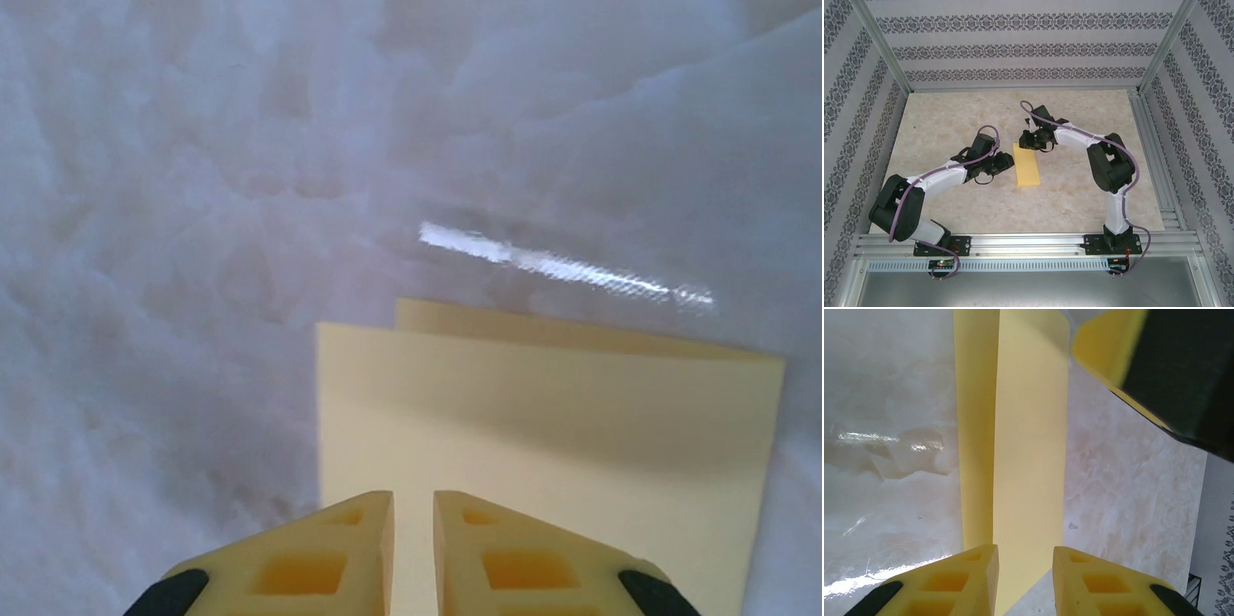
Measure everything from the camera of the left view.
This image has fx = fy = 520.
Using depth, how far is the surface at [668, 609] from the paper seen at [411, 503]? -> Around 10.8 cm.
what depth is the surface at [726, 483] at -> Approximately 11.1 cm.
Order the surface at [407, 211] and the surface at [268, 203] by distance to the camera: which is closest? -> Should be the surface at [407, 211].
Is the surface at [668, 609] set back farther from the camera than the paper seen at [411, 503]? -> no
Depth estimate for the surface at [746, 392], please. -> That's 10.8 cm.
